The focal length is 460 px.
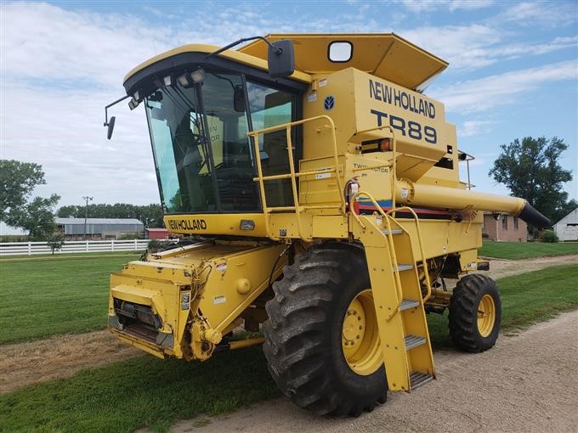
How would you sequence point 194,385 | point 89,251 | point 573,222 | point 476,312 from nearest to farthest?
point 194,385 < point 476,312 < point 89,251 < point 573,222

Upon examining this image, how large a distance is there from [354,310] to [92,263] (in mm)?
19495

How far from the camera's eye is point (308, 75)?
5238 mm

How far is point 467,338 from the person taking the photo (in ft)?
20.1

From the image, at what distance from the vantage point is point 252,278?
458 cm

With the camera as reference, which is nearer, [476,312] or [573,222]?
[476,312]

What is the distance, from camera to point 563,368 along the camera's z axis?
5.42 m

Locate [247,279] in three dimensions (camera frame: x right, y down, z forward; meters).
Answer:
(-0.41, 0.63, 4.53)

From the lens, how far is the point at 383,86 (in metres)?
5.53

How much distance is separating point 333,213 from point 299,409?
187 centimetres

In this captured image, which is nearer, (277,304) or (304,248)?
(277,304)

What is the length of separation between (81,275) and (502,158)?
6928cm

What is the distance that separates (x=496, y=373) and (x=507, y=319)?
3196mm

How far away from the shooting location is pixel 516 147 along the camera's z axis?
7081 centimetres

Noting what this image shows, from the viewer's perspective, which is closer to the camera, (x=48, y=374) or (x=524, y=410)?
(x=524, y=410)

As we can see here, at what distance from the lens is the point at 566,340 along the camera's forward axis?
6.61 m

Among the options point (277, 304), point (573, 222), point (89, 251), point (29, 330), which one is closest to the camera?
point (277, 304)

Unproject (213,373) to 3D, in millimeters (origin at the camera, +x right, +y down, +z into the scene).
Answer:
(-856, 1795, 5184)

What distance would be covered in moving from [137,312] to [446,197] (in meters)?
4.40

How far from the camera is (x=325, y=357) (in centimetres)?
379

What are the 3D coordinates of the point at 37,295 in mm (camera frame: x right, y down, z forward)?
(-6210, 1944, 11258)

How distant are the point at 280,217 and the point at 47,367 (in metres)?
3.55

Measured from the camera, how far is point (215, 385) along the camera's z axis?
4812mm
